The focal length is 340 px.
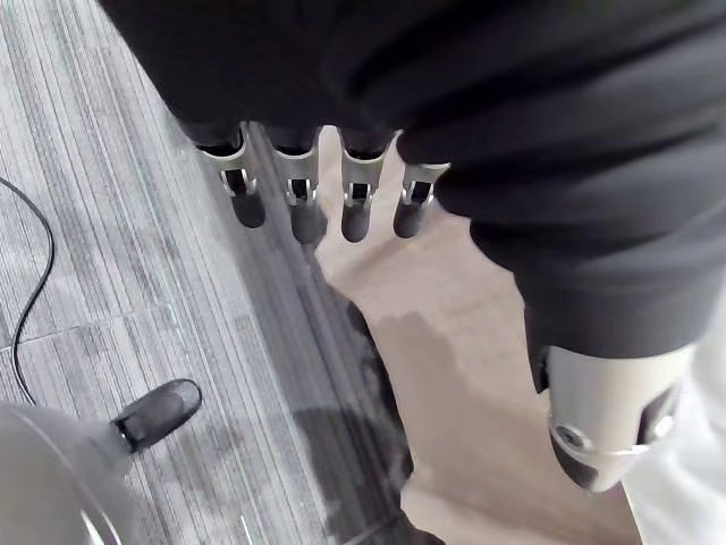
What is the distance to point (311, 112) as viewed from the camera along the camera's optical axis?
2.97 inches

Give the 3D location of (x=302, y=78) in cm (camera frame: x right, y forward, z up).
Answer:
(-1.3, 6.5, 3.8)

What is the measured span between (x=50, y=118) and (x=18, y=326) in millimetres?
386

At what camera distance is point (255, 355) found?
673mm

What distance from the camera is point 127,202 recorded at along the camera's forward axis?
2.141 feet

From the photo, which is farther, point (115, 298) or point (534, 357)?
point (115, 298)

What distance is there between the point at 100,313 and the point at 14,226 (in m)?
0.205

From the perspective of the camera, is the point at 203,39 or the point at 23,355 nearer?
the point at 203,39

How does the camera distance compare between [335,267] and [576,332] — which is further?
[335,267]

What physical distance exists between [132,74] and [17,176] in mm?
295

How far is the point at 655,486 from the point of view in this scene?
0.706 feet

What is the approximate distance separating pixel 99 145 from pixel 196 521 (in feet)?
2.321

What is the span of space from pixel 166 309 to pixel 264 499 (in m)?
0.392

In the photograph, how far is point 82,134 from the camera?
649mm

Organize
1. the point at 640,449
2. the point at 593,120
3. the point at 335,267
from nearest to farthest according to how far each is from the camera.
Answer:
the point at 593,120 → the point at 640,449 → the point at 335,267

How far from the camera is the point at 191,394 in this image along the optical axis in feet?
1.990

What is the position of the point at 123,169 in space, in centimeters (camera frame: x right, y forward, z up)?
(-48.2, 66.3, 21.8)

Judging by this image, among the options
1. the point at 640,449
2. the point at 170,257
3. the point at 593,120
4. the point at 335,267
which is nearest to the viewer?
the point at 593,120

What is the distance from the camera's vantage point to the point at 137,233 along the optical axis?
648mm

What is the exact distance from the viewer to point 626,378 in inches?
2.36

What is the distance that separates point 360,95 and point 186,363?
68.6 cm

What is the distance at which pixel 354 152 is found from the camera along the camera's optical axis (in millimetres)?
137

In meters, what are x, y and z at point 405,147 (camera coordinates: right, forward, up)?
(0.006, 0.063, 0.025)
